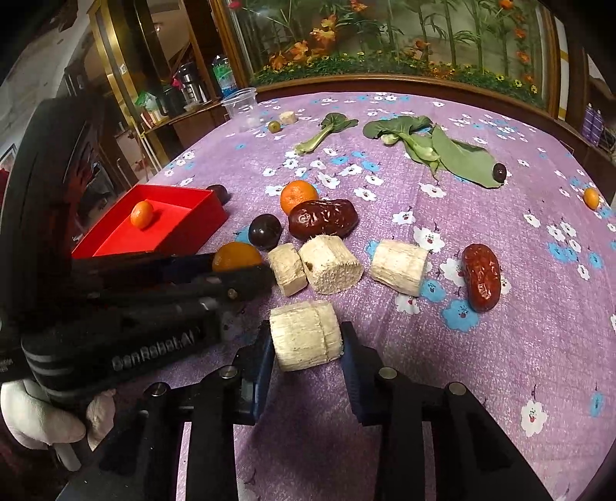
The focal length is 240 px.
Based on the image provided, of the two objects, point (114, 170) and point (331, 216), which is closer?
point (331, 216)

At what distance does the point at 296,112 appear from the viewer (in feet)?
1.49

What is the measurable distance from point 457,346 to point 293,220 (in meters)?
0.14

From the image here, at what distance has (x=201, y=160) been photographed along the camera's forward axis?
377 millimetres

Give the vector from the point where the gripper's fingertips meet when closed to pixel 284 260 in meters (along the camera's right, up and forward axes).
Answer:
(-0.013, 0.040, 0.014)

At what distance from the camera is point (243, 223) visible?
22.0 cm

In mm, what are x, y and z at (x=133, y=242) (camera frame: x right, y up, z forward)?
(-227, 31, 252)

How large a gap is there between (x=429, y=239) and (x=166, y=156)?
2.29 m

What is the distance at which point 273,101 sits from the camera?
1.822ft

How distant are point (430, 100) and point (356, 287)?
0.53m

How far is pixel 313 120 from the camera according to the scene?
37.1 centimetres

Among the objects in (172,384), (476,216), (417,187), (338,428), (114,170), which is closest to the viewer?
(338,428)

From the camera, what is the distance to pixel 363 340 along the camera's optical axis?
0.415ft

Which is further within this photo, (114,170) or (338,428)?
(114,170)

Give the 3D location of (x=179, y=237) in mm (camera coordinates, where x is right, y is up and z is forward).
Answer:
(-111, 25, 187)

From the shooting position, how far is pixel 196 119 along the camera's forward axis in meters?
1.22

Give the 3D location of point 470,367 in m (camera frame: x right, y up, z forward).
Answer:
(0.094, -0.058, 0.100)

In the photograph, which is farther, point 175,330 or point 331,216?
point 331,216

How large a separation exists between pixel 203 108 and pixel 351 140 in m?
1.41

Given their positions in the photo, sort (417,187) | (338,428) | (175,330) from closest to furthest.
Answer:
(175,330)
(338,428)
(417,187)

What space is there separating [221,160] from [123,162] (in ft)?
12.23

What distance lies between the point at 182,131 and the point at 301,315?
5.898 ft

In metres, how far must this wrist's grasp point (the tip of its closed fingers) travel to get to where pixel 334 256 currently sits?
0.04

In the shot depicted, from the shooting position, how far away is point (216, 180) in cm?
29.7

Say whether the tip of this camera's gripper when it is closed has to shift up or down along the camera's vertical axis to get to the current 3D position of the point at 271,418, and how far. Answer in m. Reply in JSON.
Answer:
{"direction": "down", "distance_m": 0.046}

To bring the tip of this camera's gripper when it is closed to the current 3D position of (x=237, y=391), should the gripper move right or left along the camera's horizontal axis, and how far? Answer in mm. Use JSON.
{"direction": "left", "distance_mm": 24}

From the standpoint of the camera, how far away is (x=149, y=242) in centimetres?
23.9
